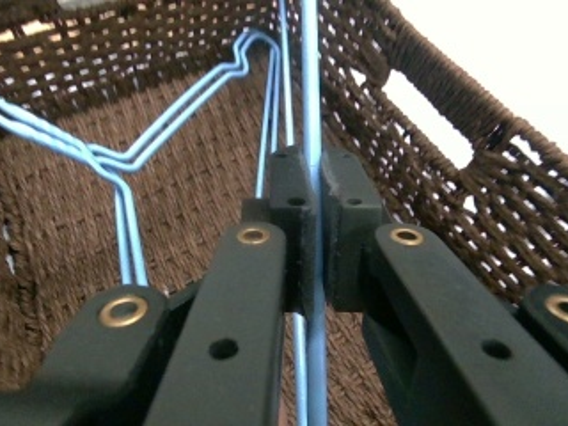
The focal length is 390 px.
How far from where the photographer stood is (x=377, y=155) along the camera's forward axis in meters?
0.284

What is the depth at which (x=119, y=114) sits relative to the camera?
30.3 centimetres

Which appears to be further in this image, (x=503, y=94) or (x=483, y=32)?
(x=483, y=32)

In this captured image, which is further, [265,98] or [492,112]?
[265,98]

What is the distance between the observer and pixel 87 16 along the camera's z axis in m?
0.266

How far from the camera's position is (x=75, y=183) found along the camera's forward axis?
0.268 m

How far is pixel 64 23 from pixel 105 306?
273 mm

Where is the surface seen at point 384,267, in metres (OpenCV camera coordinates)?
(0.019, 0.010, 0.074)

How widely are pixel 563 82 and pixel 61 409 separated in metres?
0.486

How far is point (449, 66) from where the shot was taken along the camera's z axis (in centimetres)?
20.9

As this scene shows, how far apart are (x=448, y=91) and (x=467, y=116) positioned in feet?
0.059

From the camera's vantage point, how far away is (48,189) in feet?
0.863

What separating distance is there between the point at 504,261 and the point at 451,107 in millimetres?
93

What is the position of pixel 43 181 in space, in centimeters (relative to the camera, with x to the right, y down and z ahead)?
(-16.7, -2.2, 26.5)

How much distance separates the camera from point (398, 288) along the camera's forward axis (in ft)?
0.223

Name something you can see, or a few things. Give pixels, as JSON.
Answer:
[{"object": "basket wall", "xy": [455, 151]}]

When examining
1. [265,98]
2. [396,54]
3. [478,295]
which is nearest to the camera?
[478,295]

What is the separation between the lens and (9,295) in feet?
0.682
